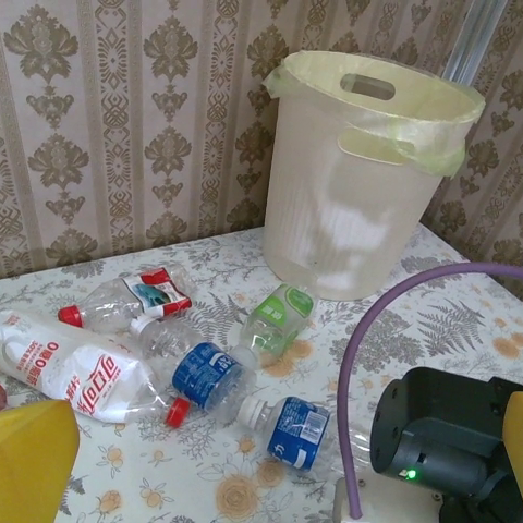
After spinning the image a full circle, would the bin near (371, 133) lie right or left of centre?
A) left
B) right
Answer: B) right
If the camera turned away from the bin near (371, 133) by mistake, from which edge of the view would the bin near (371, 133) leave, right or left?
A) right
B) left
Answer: A) right
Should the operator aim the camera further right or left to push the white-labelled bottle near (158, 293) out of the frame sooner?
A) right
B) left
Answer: A) right
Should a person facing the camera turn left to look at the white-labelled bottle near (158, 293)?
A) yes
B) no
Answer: B) no
